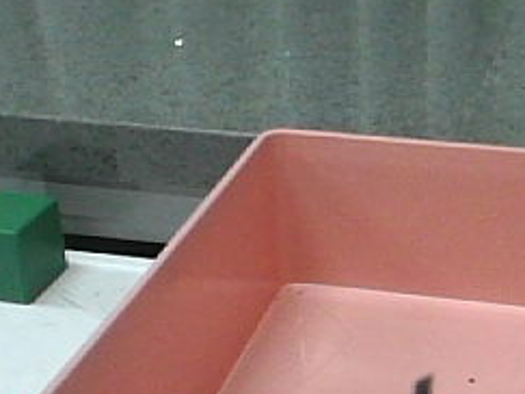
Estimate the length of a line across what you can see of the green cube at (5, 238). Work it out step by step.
True span ~ 6.5 cm
Opposite edges: (5, 193), (5, 299)
Span in the image = 299 - 193 = 106 px
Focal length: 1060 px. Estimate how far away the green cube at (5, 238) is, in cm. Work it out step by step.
Distance = focal length * true span / span in the image = 1060 * 6.5 / 106 = 65.0 cm
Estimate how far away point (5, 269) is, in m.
0.633
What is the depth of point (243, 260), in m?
0.576
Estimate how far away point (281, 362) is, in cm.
57.6
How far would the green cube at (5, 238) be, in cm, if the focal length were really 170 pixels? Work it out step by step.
Distance = focal length * true span / span in the image = 170 * 6.5 / 106 = 10.4 cm
